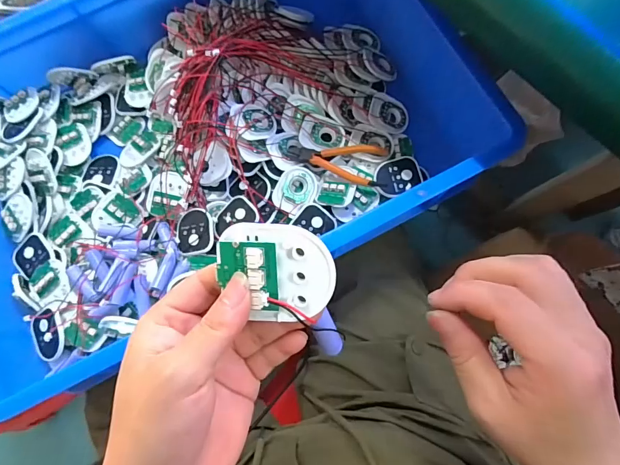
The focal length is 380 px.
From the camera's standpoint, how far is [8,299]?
1.405ft

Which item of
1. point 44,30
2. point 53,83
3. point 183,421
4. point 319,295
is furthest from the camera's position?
point 53,83

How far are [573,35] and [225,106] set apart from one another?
0.349m

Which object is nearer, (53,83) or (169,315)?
(169,315)

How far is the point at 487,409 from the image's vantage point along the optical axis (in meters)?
0.177

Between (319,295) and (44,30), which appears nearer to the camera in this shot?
(319,295)

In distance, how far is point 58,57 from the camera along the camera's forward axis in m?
0.502

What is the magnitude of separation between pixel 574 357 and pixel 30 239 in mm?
544

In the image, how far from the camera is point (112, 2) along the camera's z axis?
47.3cm

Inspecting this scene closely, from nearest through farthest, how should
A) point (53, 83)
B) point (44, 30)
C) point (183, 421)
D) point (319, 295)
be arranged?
point (183, 421) → point (319, 295) → point (44, 30) → point (53, 83)

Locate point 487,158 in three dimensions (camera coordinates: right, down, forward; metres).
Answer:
(0.191, -0.080, 0.413)

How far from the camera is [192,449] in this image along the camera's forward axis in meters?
0.165

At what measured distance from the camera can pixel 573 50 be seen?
0.283m

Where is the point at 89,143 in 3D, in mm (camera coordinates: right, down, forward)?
(-297, -120, 516)

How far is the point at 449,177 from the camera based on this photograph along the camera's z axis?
0.384 m

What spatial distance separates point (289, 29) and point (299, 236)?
42.2 centimetres

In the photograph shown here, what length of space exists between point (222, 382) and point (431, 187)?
27.8 centimetres

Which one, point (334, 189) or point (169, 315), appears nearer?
point (169, 315)

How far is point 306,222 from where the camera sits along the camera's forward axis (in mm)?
469

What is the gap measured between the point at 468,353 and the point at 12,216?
52.8cm

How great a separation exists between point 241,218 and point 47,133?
0.914 ft

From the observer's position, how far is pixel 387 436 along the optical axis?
328 mm

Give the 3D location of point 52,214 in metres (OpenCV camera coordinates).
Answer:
(-0.319, -0.022, 0.476)
